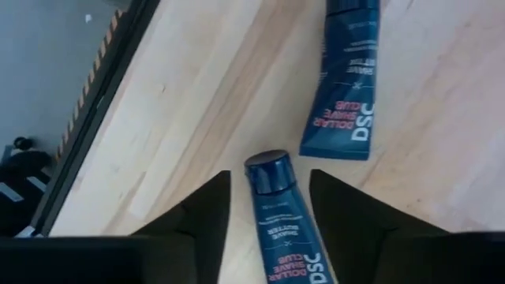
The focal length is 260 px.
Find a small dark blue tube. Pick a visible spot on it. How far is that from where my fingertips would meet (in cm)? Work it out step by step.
Where the fingertips would meet: at (276, 185), depth ≈ 10.9 cm
Small dark blue tube: at (295, 263), depth ≈ 16.2 cm
Forward = object depth − fingertip depth = 16.2 − 10.9 = 5.3 cm
Right of the fingertips ≈ 1.7 cm
Down from the fingertips ≈ 5.9 cm
Distance = √(forward² + right² + down²) = √(5.3² + 1.7² + 5.9²) = 8.1 cm
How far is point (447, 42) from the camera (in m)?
0.149
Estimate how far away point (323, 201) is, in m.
0.100
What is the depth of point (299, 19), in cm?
16.5
